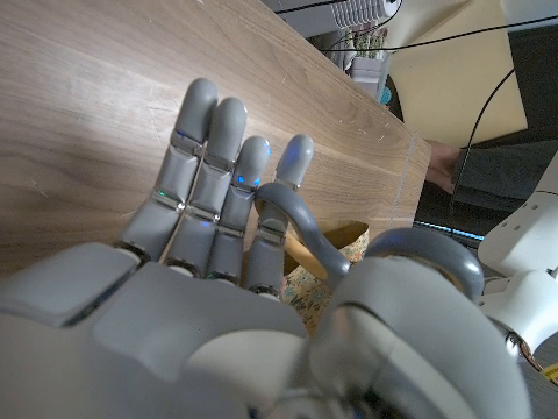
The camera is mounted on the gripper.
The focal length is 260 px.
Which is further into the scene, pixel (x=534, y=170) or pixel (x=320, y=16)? pixel (x=534, y=170)
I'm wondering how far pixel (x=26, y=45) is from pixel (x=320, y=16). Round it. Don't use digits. one hundred seventeen centimetres
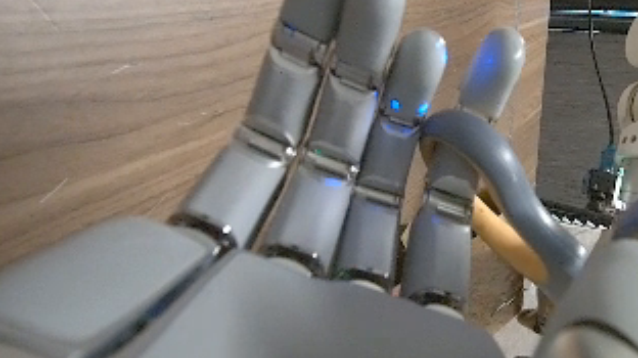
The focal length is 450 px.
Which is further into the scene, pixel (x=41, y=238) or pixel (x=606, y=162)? pixel (x=606, y=162)
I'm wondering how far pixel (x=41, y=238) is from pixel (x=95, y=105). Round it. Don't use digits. six centimetres
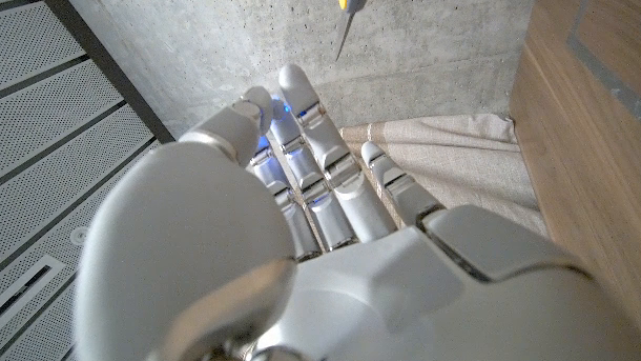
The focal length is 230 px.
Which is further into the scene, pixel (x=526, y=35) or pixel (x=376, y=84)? pixel (x=376, y=84)
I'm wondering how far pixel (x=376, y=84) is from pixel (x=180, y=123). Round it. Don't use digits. one hundred five centimetres
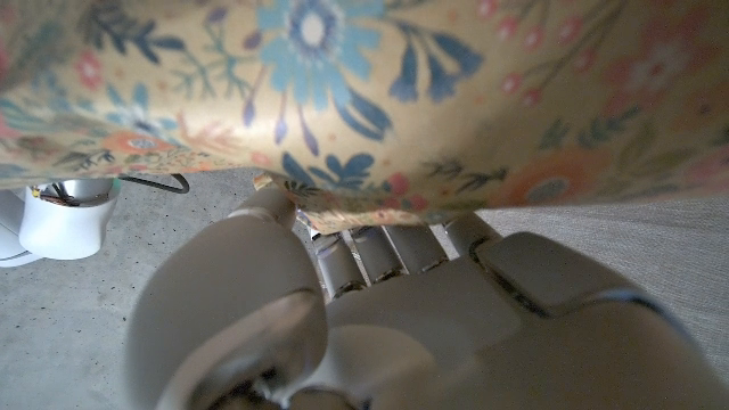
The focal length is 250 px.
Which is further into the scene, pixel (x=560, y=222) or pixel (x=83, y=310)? pixel (x=83, y=310)
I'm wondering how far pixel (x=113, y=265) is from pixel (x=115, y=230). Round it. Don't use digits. nine centimetres
